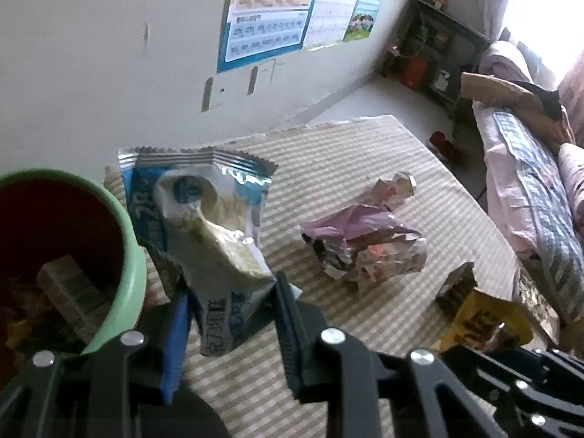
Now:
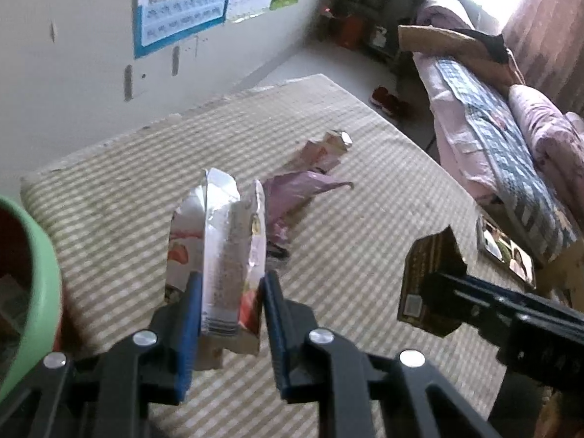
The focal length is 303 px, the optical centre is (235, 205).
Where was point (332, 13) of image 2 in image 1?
[399, 51]
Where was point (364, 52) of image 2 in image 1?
[425, 94]
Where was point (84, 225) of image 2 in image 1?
hidden
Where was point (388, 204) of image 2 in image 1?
[441, 246]
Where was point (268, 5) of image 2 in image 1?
[341, 37]
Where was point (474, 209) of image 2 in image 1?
[514, 262]
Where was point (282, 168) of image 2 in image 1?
[353, 200]
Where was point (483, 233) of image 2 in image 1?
[518, 285]
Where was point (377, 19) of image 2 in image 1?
[440, 62]
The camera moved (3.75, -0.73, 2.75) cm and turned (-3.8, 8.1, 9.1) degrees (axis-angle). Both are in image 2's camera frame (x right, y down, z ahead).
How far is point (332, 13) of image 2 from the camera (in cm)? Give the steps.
Match in image 1: (399, 51)
Lens distortion: too large to triangulate
Depth ≈ 190.9 cm
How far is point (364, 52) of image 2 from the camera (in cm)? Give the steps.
Match in image 1: (425, 94)
Lens distortion: too large to triangulate
Depth ≈ 209.4 cm
